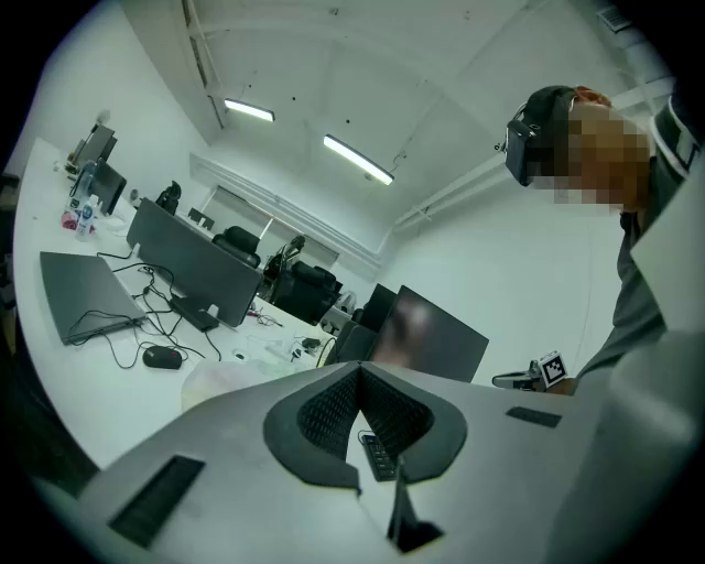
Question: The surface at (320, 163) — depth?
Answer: 312.7cm

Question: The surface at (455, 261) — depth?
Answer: 175.8cm

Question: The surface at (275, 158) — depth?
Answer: 297.2cm

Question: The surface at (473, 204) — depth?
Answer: 189.9cm

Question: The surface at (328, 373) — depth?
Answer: 8.9cm

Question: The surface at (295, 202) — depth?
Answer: 319.2cm

